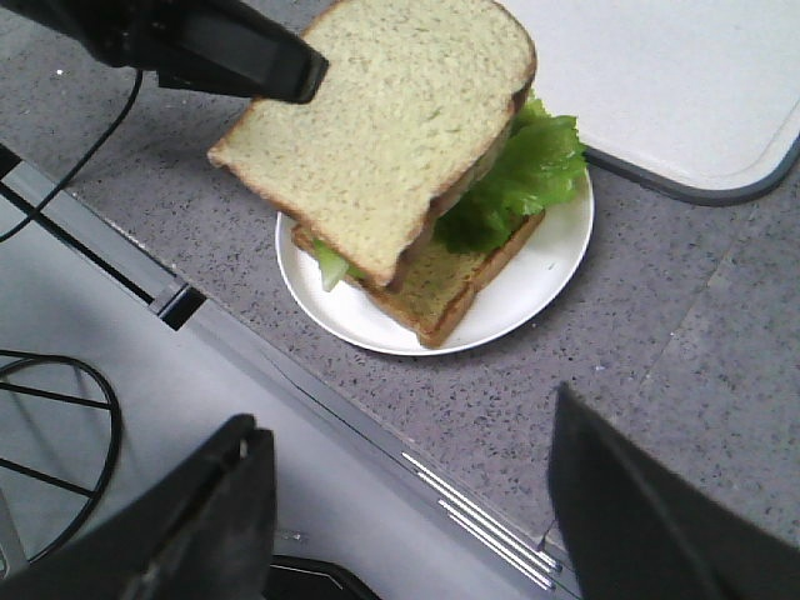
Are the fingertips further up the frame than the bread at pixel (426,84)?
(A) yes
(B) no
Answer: (B)
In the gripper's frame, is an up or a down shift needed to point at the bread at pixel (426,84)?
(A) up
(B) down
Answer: (A)
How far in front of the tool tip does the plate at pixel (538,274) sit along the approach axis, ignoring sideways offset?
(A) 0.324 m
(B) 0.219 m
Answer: (B)
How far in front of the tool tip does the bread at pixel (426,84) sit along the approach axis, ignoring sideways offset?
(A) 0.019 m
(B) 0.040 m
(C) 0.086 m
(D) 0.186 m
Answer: (D)
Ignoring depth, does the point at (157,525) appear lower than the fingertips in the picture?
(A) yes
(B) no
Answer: (A)
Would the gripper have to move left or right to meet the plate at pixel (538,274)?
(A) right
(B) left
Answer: (A)
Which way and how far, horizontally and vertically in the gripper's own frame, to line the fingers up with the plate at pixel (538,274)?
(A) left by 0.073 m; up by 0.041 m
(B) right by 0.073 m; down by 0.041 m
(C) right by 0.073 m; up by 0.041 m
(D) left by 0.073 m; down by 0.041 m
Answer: (B)
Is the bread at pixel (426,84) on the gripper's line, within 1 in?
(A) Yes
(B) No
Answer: (B)
